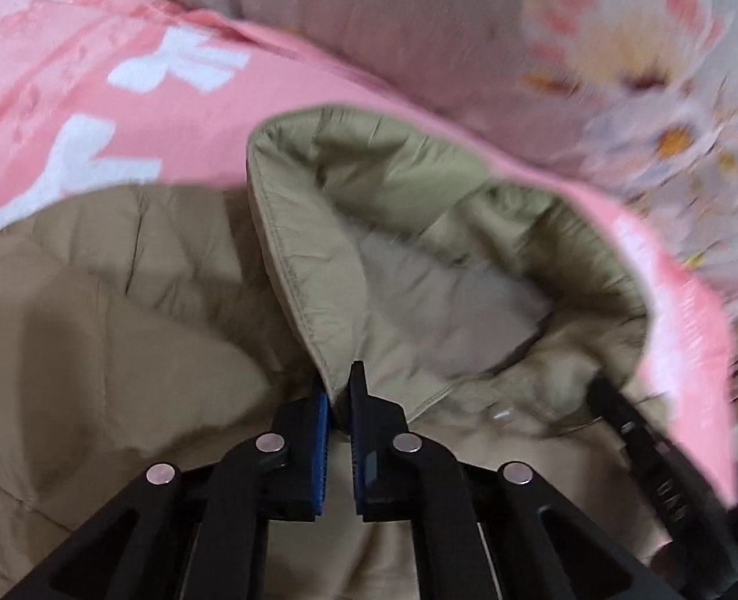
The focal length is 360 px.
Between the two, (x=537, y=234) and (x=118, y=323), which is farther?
(x=537, y=234)

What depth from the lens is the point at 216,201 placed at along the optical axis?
0.526ft

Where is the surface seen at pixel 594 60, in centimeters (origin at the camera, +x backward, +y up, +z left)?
(-20.8, 19.6, -19.9)

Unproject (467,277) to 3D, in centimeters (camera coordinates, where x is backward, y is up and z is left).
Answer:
(-21.0, 1.3, -5.9)

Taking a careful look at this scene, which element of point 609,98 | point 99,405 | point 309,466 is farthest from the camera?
point 609,98

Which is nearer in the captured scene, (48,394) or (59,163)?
(48,394)

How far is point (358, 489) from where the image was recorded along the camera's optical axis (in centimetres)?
7.1

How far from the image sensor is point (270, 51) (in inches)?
9.79

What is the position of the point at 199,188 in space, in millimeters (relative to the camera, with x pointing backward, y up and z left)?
(-160, 56, 85)

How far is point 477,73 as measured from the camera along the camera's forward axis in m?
0.26

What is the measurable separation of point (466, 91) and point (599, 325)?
0.768ft

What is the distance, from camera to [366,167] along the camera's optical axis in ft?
0.52

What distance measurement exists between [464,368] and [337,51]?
11.37 inches

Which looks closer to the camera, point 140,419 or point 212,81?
point 140,419

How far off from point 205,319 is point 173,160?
0.10 metres

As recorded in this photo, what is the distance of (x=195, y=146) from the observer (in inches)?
6.93

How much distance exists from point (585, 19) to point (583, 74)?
5.8 cm

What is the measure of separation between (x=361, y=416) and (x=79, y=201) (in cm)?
16.3

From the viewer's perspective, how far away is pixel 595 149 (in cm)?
31.8

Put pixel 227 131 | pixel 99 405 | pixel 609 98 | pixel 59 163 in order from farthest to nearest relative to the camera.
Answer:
pixel 609 98, pixel 227 131, pixel 59 163, pixel 99 405

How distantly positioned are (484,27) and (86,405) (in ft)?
1.12

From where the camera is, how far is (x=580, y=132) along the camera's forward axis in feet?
0.97

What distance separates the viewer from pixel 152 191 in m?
0.15
